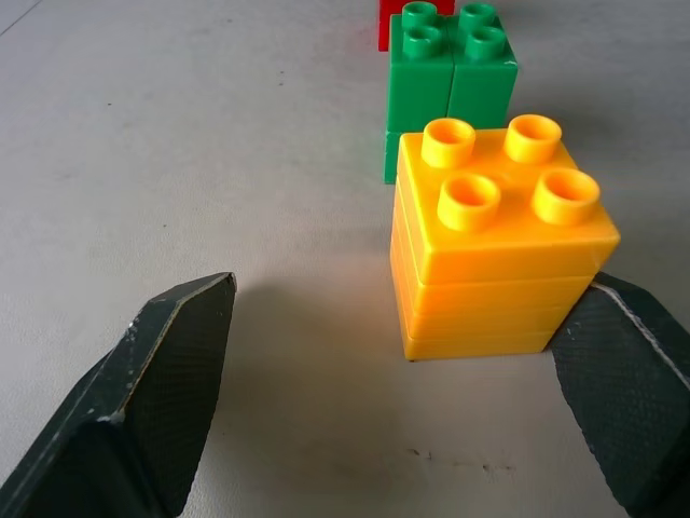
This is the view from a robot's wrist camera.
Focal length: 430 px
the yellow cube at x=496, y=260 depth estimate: 7 centimeters
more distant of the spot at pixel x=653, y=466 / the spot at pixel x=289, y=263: The spot at pixel x=289, y=263
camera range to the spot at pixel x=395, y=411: 9 centimeters
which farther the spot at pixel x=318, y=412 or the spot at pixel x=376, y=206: The spot at pixel x=376, y=206
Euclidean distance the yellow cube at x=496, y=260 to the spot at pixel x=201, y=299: 5 centimeters
